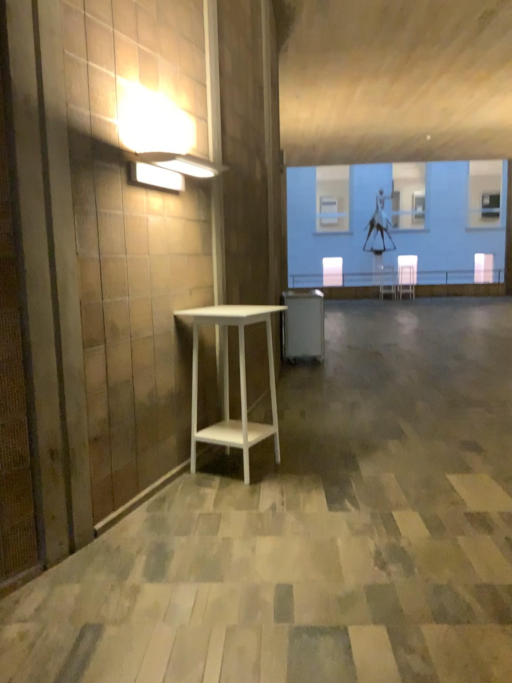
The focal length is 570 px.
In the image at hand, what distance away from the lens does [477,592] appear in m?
2.54

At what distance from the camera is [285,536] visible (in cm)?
308

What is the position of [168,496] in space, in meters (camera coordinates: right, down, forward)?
(-0.56, 1.04, 3.67)

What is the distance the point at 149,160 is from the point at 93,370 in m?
1.37

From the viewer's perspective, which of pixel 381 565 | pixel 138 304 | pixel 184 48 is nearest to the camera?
pixel 381 565

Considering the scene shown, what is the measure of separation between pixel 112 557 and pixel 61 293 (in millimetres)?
1367

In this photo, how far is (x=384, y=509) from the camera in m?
3.35

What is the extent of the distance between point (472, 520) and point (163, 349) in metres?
2.16

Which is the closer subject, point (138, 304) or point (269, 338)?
point (138, 304)

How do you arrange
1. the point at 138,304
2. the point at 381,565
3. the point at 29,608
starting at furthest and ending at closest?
the point at 138,304
the point at 381,565
the point at 29,608

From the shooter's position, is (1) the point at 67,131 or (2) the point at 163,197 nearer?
(1) the point at 67,131

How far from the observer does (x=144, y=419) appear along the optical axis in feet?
11.9

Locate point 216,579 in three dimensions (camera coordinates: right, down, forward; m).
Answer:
(-0.18, 1.16, 2.70)

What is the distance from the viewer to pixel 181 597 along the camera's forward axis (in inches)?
101

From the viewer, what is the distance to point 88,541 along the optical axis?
307 centimetres

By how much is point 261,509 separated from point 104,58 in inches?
107

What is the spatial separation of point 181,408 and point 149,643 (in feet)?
6.39

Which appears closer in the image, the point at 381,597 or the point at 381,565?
the point at 381,597

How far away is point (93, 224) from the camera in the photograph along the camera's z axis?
3.11 m

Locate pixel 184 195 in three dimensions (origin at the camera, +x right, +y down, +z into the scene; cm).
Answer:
(-50, -98, 401)

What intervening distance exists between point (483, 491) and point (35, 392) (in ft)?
8.94

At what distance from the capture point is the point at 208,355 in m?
4.31

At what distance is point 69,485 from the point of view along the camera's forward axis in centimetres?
298
